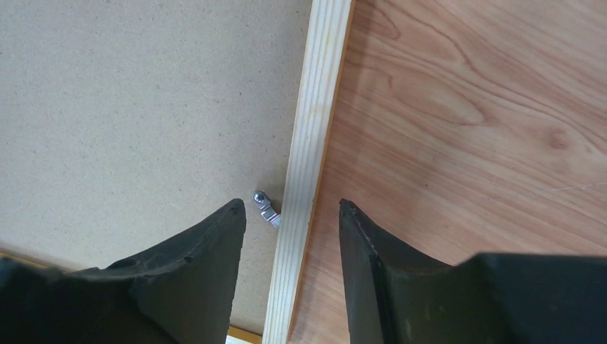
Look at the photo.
Seen from the camera, the spot at pixel 290,24 lies at a depth of 132 millimetres.
The additional distance from the camera to the spot at pixel 224,127, beyond the spot at pixel 190,242, is 63 millimetres.
The spot at pixel 300,249 has a depth from the camera of 167 millimetres.
From the spot at pixel 290,24 to the spot at pixel 224,127 it is 58 millimetres.
